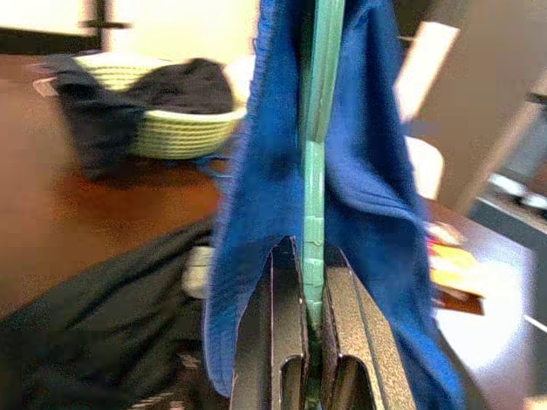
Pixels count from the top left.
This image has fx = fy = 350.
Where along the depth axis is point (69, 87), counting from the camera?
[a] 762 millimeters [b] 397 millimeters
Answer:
b
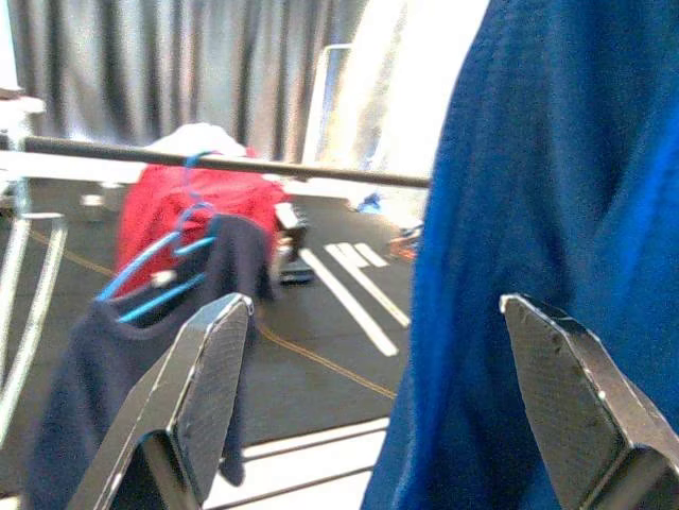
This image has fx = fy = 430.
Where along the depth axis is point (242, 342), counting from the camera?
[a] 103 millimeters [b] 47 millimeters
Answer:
a
